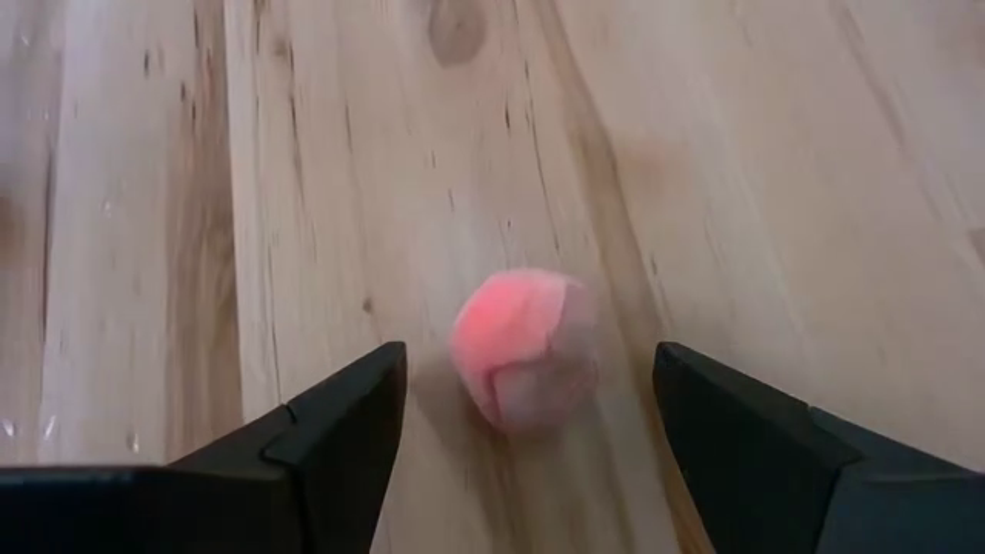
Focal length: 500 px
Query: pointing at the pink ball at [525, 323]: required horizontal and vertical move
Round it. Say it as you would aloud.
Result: Left by zero centimetres, up by two centimetres
